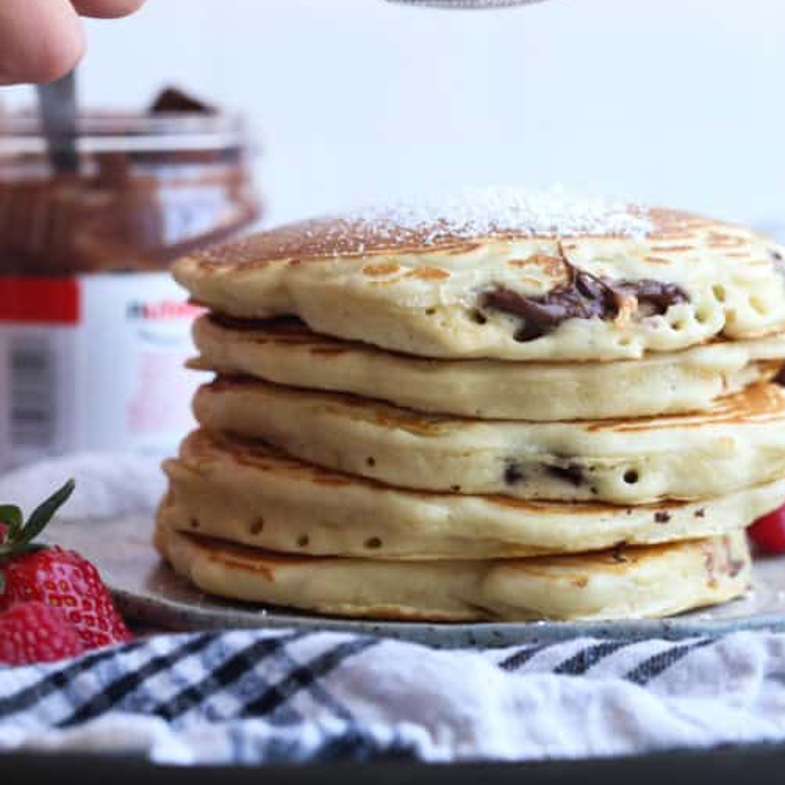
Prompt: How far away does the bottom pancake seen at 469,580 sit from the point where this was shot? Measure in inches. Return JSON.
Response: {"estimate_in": 22}

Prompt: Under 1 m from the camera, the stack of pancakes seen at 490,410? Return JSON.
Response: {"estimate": true}

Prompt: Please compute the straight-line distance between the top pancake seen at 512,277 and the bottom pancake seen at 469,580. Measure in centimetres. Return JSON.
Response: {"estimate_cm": 6}

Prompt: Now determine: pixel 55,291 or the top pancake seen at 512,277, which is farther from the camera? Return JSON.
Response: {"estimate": "pixel 55,291"}

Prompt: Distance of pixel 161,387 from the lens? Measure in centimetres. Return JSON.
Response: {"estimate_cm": 79}

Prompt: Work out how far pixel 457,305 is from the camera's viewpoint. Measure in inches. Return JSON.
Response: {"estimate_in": 22}

